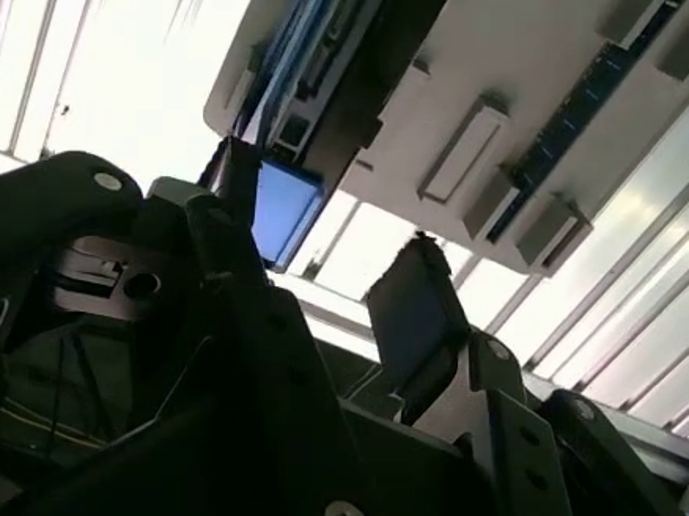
Judging from the image, how far is the surface at x=77, y=354 from the surface at x=513, y=5? Tell me briefly.
=> Approximately 114.5 centimetres.
Judging from the image, how far is the surface at x=557, y=321 from the surface at x=38, y=312? Tell me briefly.
=> Approximately 35.3 centimetres.
Judging from the image, how far is the surface at x=18, y=104 from the surface at x=186, y=252? Tell me briefly.
=> Approximately 25.7 centimetres.
Say which is more distant from the camera: the surface at x=186, y=252 or the surface at x=409, y=95. Answer in a sentence.
=> The surface at x=409, y=95 lies farther out.
